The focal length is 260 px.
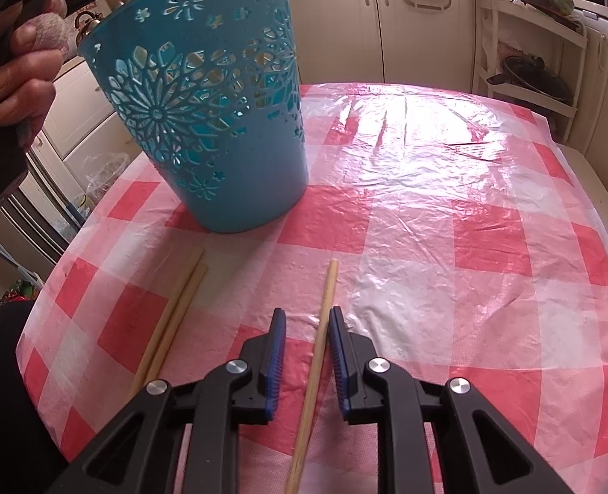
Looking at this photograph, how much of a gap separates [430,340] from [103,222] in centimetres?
31.6

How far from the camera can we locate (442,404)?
59mm

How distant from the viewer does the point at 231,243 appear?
17.4cm

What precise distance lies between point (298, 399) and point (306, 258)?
0.262 ft

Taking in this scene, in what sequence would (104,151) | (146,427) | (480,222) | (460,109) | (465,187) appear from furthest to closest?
(104,151) → (460,109) → (465,187) → (480,222) → (146,427)

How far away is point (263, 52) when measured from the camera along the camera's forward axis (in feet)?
0.319

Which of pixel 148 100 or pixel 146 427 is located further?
pixel 148 100

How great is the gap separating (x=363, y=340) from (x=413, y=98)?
0.957 feet

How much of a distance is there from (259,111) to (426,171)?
13.3 centimetres

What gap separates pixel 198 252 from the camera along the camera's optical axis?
17.5cm

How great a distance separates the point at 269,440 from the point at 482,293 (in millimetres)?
131

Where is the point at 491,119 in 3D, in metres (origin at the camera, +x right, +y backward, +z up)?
(0.207, -0.211, 0.144)

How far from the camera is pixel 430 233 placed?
14.8cm

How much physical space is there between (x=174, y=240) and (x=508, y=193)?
260 millimetres

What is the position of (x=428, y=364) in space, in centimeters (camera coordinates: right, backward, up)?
(5.7, -10.3, -5.4)

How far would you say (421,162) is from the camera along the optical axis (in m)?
0.189

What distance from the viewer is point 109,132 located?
88.3 cm

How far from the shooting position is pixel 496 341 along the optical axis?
99 millimetres

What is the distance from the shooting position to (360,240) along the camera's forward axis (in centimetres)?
15.6

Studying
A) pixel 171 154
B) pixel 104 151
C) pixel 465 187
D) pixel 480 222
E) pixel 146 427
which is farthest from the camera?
pixel 104 151

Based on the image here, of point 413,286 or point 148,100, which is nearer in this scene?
point 148,100

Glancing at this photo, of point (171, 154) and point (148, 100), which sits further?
point (171, 154)

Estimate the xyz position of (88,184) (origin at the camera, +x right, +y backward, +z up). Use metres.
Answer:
(-0.877, -0.779, 0.258)
